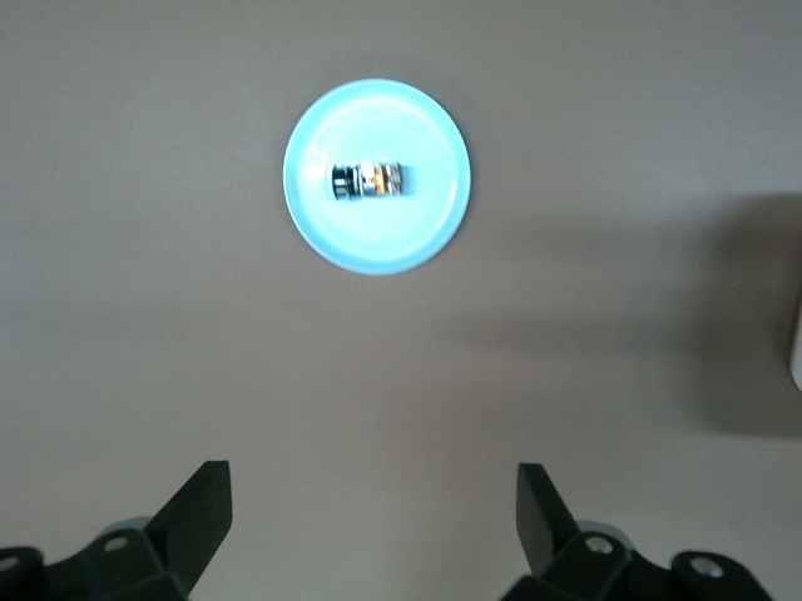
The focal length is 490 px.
What lateral offset separates the light blue plate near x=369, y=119 from the gripper's fingertips? Use inches. Tell me briefly.
Answer: Estimate: 1.0 in left.
